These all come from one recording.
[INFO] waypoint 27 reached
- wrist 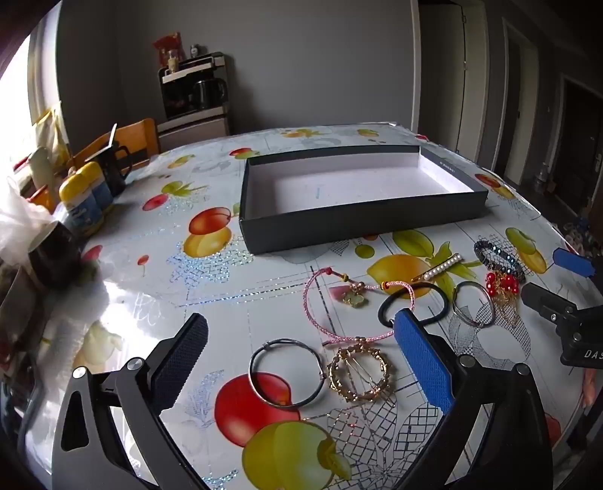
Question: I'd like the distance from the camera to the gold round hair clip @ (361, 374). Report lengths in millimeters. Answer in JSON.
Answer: {"result_mm": 130}

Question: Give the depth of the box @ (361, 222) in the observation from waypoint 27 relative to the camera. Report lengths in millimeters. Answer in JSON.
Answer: {"result_mm": 217}

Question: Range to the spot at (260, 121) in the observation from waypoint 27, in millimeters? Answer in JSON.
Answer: {"result_mm": 1278}

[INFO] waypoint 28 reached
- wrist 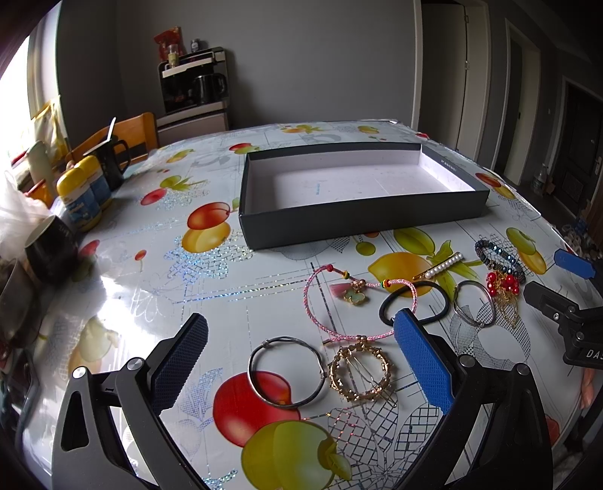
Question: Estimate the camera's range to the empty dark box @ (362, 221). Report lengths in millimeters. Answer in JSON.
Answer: {"result_mm": 216}

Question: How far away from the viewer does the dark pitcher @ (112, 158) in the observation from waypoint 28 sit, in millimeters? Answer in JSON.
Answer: {"result_mm": 366}

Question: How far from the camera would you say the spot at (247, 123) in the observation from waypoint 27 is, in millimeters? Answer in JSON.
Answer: {"result_mm": 1272}

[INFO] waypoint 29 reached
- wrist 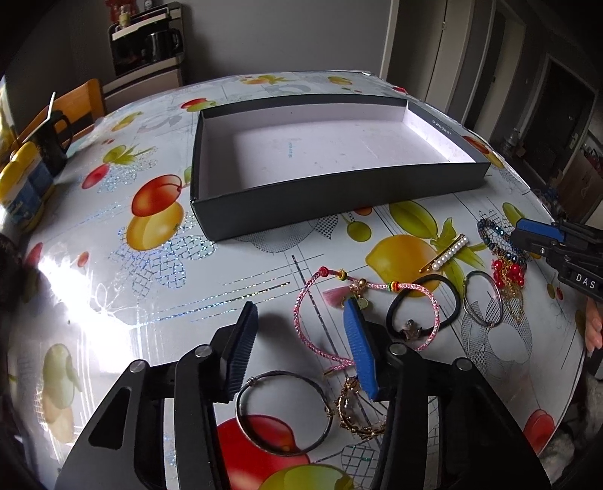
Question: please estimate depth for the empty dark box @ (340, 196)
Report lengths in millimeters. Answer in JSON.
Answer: {"result_mm": 162}

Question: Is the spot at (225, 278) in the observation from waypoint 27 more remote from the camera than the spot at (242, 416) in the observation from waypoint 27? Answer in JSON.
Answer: {"result": true}

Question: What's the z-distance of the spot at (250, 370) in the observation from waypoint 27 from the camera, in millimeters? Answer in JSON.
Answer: {"result_mm": 135}

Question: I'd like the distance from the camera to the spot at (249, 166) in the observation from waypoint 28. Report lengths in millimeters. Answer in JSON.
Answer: {"result_mm": 313}

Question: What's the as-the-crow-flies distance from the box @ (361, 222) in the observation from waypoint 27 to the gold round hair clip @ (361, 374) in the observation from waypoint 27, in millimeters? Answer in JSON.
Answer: {"result_mm": 138}

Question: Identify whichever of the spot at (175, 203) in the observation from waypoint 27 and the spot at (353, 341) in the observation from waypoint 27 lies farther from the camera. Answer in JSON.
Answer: {"result": "spot at (175, 203) in the observation from waypoint 27"}

